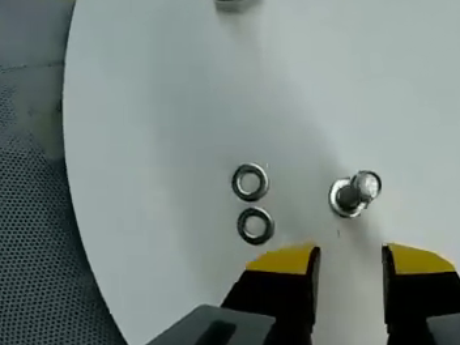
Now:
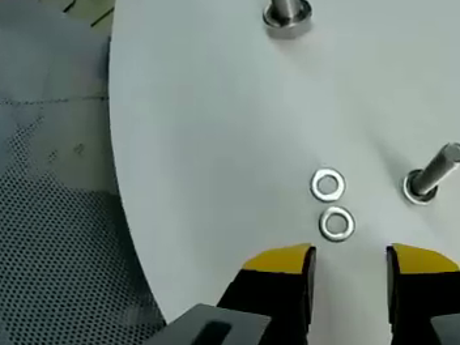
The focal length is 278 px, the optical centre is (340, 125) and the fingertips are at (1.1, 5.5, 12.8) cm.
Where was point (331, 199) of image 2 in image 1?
[252, 198]
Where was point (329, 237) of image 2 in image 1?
[248, 238]
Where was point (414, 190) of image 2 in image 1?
[340, 200]
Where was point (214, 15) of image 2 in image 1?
out of view
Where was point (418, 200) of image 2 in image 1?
[344, 212]
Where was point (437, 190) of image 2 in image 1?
[361, 206]
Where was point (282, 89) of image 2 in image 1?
[219, 70]
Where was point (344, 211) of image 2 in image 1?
[265, 213]
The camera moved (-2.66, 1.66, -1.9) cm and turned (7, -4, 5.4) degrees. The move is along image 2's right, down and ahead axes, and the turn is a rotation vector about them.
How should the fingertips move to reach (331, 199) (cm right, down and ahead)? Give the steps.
Match in image 1: (252, 198)
Lens distortion: too large to triangulate
Depth by eye: about 15.1 cm
Right of the camera = (x - centre x) * depth / focal length = (331 - 340) * 15.1 / 278 = -0.5 cm
Down from the camera = (y - centre y) * depth / focal length = (199 - 125) * 15.1 / 278 = 4.0 cm
Offset = (right, down, depth) - fingertips = (-0.5, 4.0, 15.1) - (1.1, 5.5, 12.8) = (-1.6, -1.5, 2.3) cm
Between the fingers? no
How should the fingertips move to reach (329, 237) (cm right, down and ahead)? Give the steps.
Match in image 1: (248, 238)
Lens distortion: too large to triangulate
Depth by eye: about 14.2 cm
Right of the camera: about -0.6 cm
Down from the camera: about 6.1 cm
Offset = (right, down, depth) - fingertips = (-0.6, 6.1, 14.2) - (1.1, 5.5, 12.8) = (-1.7, 0.6, 1.4) cm
Between the fingers? maybe
